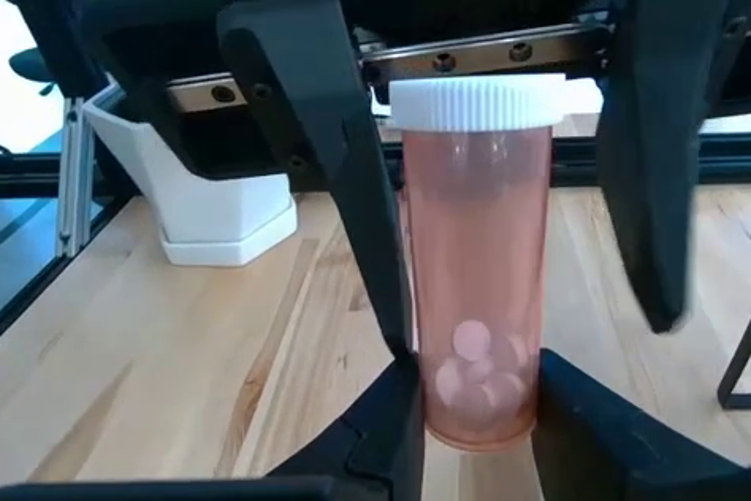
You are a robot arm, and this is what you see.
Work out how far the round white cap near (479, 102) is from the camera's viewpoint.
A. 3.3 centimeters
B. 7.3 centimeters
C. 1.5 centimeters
B.
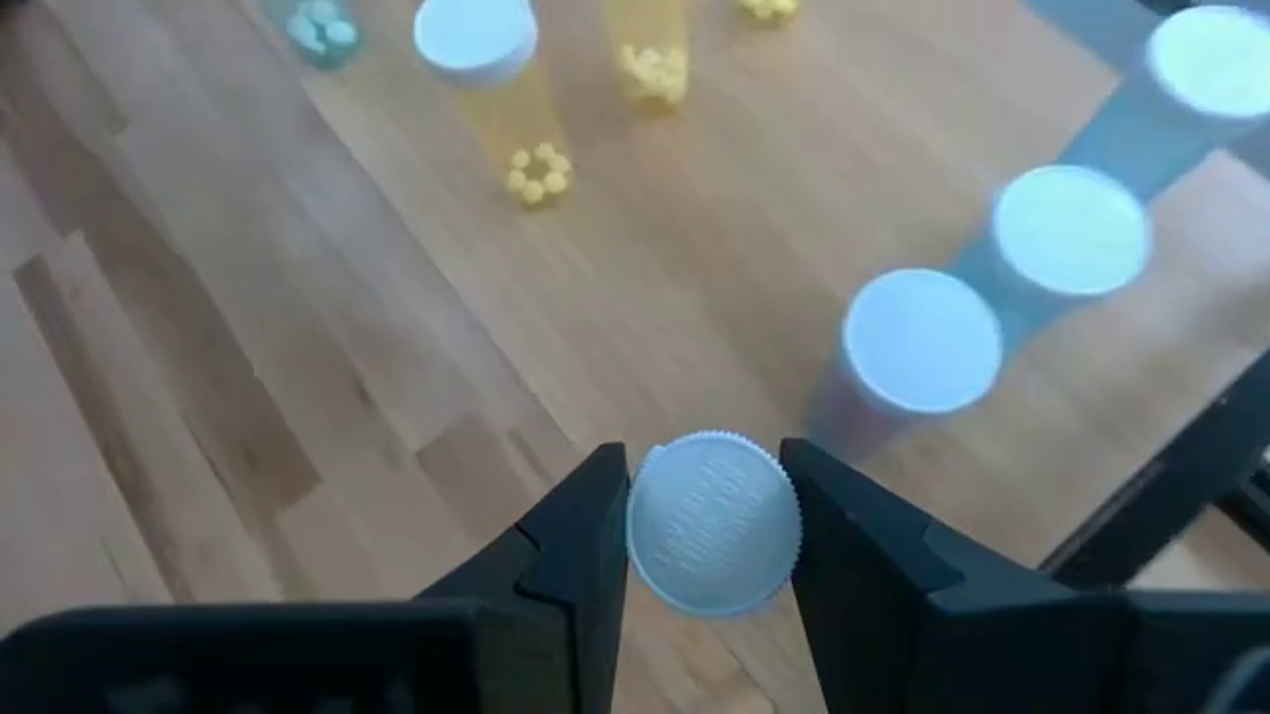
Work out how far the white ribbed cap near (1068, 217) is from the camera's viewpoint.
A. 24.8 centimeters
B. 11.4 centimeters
B.
